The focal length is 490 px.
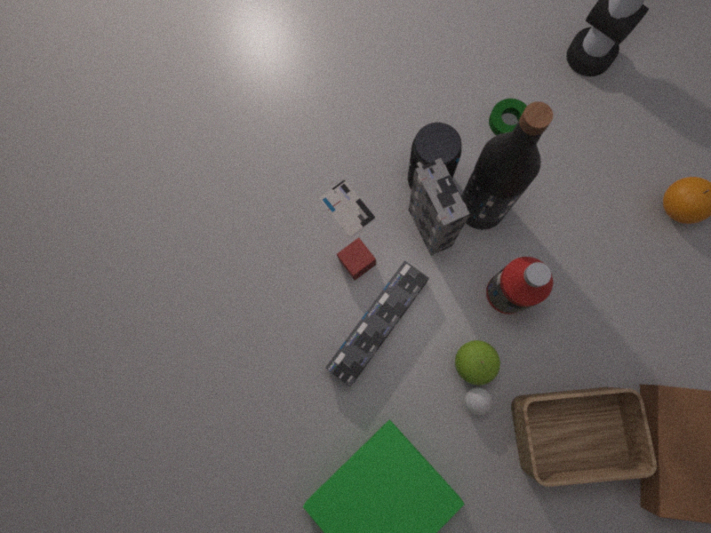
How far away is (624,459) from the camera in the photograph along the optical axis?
713 mm

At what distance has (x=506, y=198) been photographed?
65.1cm

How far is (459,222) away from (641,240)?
34.4cm

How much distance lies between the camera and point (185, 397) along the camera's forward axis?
76.9 cm

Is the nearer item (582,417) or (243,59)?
(582,417)

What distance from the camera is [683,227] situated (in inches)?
30.73

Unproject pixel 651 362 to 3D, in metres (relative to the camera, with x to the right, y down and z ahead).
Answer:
(0.447, 0.145, 0.741)

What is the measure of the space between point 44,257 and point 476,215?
0.715 m

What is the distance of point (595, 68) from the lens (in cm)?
81.6

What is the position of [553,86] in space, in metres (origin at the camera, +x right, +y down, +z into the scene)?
(0.339, -0.308, 0.843)

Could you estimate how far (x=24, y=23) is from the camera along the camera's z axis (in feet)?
3.045

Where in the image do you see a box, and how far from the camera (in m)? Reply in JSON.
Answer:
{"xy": [678, 453], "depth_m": 0.667}

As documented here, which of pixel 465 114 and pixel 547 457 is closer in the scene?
pixel 547 457

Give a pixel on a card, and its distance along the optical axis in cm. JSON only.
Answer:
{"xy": [347, 208], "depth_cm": 81.7}

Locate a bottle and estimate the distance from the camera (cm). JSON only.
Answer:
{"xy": [519, 285], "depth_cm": 64.5}

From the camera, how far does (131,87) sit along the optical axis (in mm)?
887

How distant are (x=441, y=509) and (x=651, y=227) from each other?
1.779 feet

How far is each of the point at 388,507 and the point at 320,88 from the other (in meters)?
0.684

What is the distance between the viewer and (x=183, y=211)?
83.3 cm

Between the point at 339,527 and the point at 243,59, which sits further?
the point at 243,59
